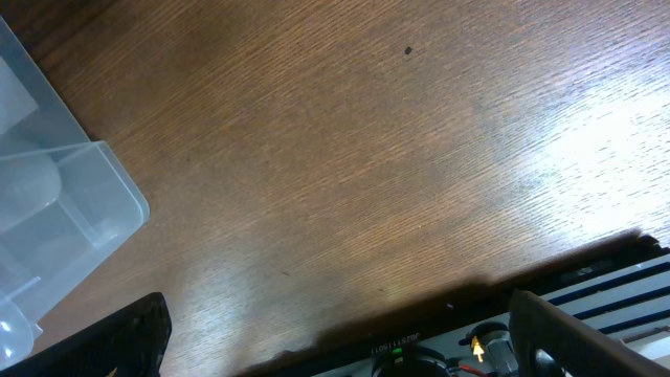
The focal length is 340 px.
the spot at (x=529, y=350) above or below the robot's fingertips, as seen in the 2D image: below
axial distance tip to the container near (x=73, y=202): 18.5 cm
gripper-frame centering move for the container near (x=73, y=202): 22.4 cm left, then 6.2 cm down
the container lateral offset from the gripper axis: 22.4 cm left
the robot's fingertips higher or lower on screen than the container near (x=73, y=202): lower
